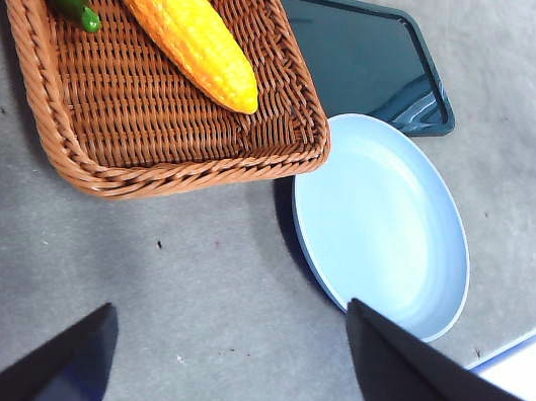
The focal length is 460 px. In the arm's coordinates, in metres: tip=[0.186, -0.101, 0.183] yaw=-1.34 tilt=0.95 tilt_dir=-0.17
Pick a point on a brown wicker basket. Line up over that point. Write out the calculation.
Brown wicker basket: at (128, 129)
Spot straight below the gripper: (92, 384)
Gap right in the picture: about -0.003 m
Gap up in the picture: about 0.155 m
Picture right, in the arm's axes = (cos(yaw), sin(yaw)) = (cos(-1.34), sin(-1.34)) = (0.229, -0.973)
Picture up, in the arm's axes = (-sin(yaw), cos(yaw)) = (0.973, 0.229)
Move = gap right * picture right + gap up * picture up = -0.003 * (0.229, -0.973) + 0.155 * (0.973, 0.229) = (0.150, 0.038) m
Goal = tip + move = (0.186, -0.101) + (0.150, 0.038) = (0.336, -0.063) m
Length of the move = sqrt(0.150^2 + 0.038^2) = 0.155 m
Lined up before the move (within 0.02 m)? 0.155 >= 0.02, so no
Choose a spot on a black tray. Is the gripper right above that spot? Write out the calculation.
Black tray: at (366, 55)
Spot straight below the gripper: (92, 384)
Gap right in the picture: about 0.244 m
Gap up in the picture: about 0.342 m
Picture right, in the arm's axes = (cos(yaw), sin(yaw)) = (cos(-1.34), sin(-1.34)) = (0.229, -0.973)
Picture up, in the arm's axes = (-sin(yaw), cos(yaw)) = (0.973, 0.229)
Move = gap right * picture right + gap up * picture up = 0.244 * (0.229, -0.973) + 0.342 * (0.973, 0.229) = (0.389, -0.159) m
Goal = tip + move = (0.186, -0.101) + (0.389, -0.159) = (0.575, -0.260) m
Length of the move = sqrt(0.389^2 + (-0.159)^2) = 0.420 m
Lined up (within 0.02 m)? 0.420 >= 0.02, so no
